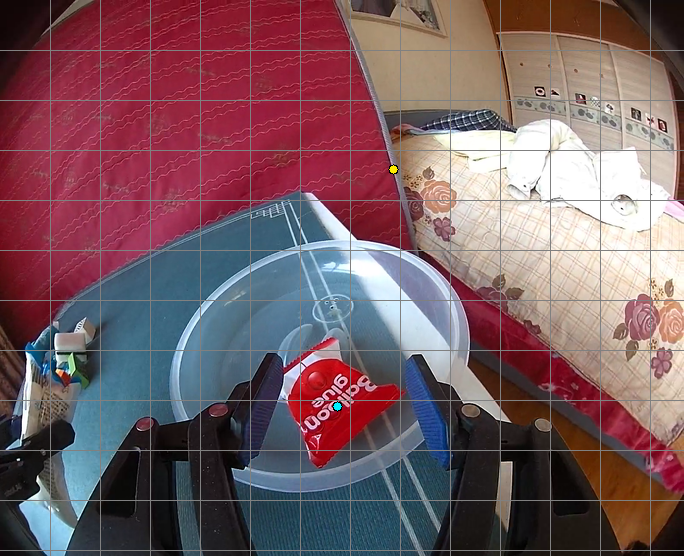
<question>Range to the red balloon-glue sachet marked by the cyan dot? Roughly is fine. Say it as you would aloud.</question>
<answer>fourteen centimetres</answer>
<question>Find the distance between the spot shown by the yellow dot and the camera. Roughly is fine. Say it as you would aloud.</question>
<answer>seventy-one centimetres</answer>
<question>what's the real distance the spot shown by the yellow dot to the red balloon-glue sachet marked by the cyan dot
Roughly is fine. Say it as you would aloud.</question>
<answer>seventy-three centimetres</answer>
